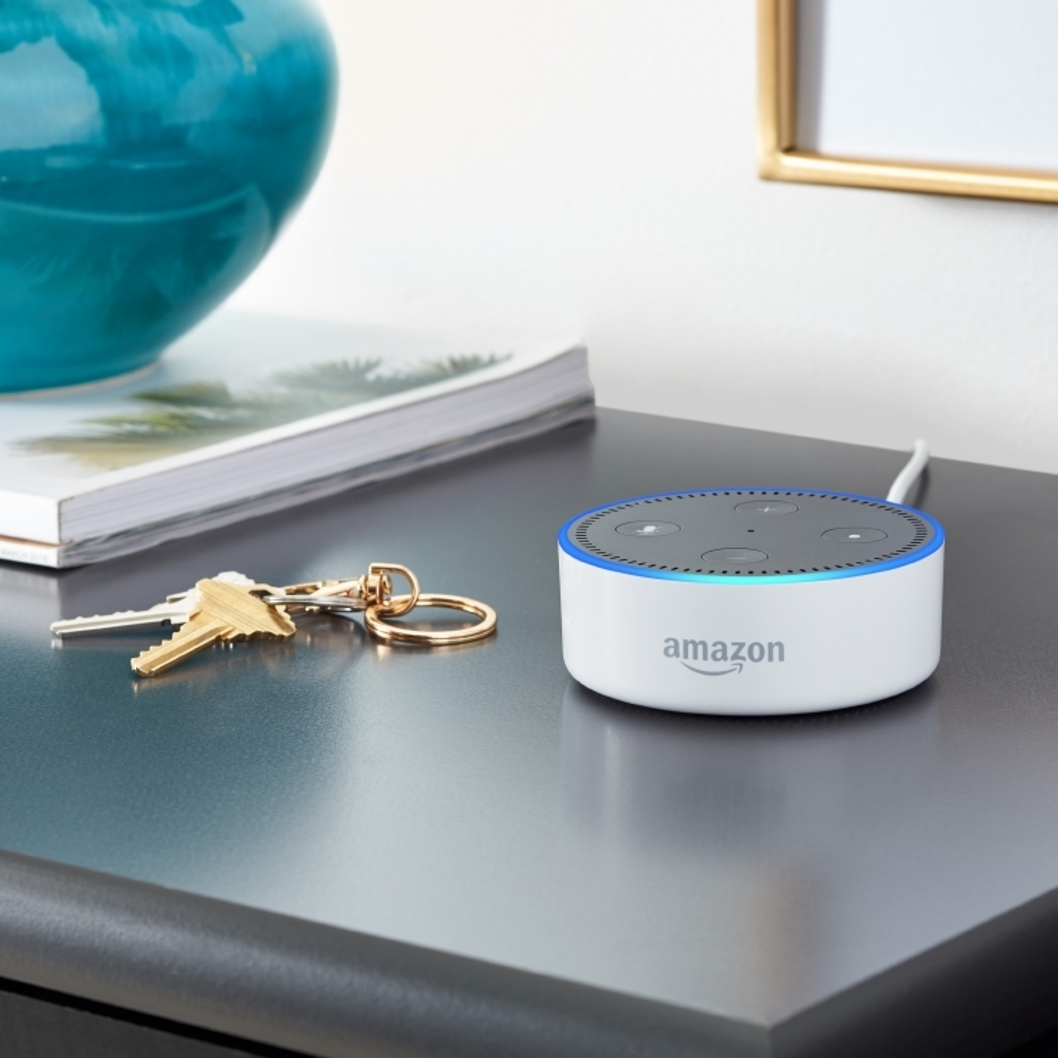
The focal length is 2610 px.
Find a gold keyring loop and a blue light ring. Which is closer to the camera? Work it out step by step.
Gold keyring loop: at (433, 637), depth ≈ 60.6 cm
Blue light ring: at (753, 578), depth ≈ 53.8 cm
Compare the depths: 53.8 < 60.6
Answer: blue light ring
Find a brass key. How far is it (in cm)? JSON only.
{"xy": [217, 625], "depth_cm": 60.5}
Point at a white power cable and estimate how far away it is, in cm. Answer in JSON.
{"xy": [909, 473], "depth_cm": 72.8}
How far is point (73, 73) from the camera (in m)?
0.728
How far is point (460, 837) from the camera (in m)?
0.501
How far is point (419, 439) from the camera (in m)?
0.770
